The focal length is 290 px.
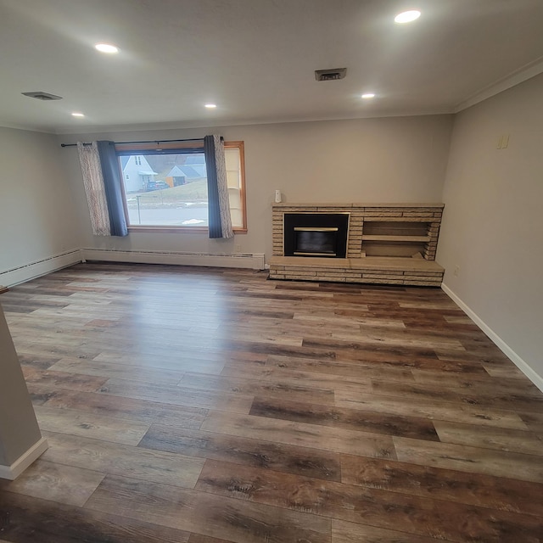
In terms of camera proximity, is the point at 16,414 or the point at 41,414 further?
the point at 41,414

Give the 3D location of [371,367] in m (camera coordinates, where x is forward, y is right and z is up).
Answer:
(2.46, 0.83, -0.80)

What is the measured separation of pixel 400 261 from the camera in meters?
4.37

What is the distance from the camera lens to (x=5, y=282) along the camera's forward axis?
14.2ft

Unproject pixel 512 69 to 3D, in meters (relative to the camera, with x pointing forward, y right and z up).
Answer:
(2.42, 1.98, 1.66)

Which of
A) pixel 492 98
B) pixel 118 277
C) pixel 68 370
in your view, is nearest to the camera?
pixel 68 370

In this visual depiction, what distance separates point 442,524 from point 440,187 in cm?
412

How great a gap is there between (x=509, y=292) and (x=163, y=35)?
3.31m

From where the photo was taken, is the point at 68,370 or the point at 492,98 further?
the point at 492,98

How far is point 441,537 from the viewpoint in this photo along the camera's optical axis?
4.25 feet

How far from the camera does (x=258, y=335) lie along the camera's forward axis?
2.98m

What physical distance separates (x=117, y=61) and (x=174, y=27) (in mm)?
753

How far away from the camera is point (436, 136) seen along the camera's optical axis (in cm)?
409

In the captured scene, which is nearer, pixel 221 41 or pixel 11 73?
pixel 221 41

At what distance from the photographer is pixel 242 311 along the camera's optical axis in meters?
3.50

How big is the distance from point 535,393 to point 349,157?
3512 mm

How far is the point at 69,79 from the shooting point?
8.15 feet

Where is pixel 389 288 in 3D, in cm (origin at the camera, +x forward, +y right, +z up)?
(418, 167, -23)

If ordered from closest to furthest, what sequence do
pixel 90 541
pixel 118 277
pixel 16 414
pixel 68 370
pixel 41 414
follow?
pixel 90 541 → pixel 16 414 → pixel 41 414 → pixel 68 370 → pixel 118 277

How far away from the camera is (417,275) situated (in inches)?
163

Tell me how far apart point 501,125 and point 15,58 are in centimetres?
407

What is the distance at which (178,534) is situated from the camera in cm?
132

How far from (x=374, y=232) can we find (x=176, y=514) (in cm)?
419
